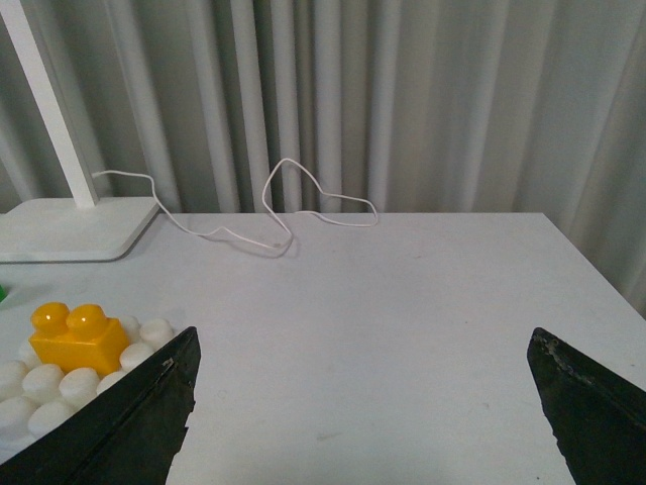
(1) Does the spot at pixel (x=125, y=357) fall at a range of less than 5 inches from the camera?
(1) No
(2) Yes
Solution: (1) No
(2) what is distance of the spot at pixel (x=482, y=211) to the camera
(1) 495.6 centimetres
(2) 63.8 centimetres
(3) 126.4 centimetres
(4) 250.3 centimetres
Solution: (2) 63.8 centimetres
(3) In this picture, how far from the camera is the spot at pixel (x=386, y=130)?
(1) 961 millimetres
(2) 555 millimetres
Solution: (2) 555 millimetres
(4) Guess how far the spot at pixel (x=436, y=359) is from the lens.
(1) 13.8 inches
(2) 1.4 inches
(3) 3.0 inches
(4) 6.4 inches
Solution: (1) 13.8 inches
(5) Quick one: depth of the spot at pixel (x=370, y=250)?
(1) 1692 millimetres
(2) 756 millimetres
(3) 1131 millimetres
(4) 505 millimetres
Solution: (4) 505 millimetres
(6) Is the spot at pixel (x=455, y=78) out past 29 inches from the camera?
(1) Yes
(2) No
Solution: (2) No
